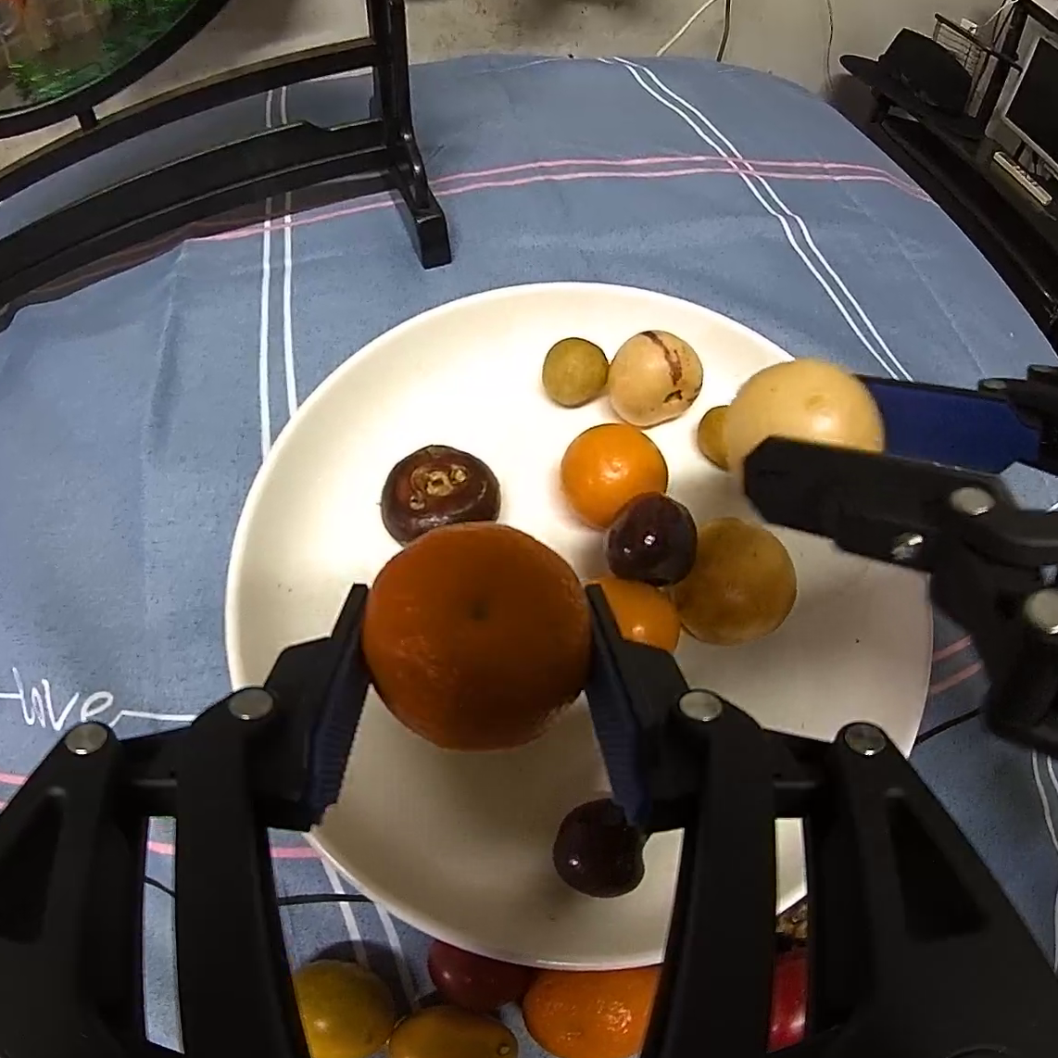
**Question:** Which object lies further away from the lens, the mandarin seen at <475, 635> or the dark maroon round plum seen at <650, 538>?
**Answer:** the dark maroon round plum

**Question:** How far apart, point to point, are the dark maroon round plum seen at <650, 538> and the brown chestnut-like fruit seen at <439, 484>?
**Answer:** about 7.3 cm

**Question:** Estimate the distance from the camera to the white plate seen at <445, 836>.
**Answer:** about 14.6 cm

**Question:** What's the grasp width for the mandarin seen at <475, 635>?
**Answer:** about 4.1 cm

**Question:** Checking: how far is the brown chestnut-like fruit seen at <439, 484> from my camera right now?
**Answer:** about 19.4 cm

